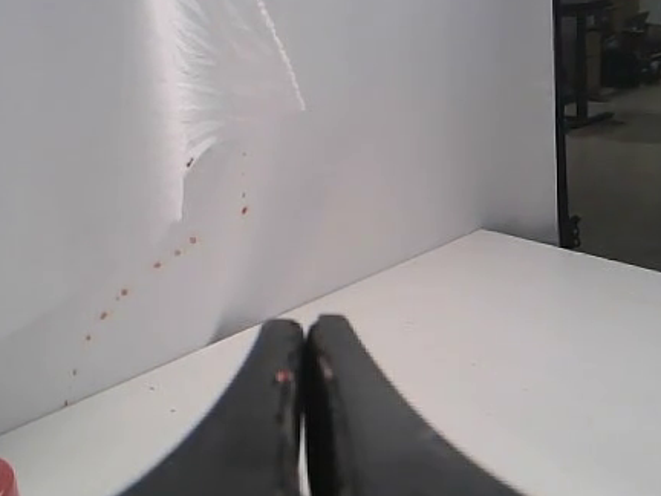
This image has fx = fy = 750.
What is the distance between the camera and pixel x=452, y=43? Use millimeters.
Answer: 919 millimeters
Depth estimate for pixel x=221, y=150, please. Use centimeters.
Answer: 74.5 centimeters
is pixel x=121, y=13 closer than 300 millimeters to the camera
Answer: nope
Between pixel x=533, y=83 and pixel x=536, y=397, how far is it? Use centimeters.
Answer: 50.9 centimeters
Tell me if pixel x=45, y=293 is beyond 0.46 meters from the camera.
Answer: yep
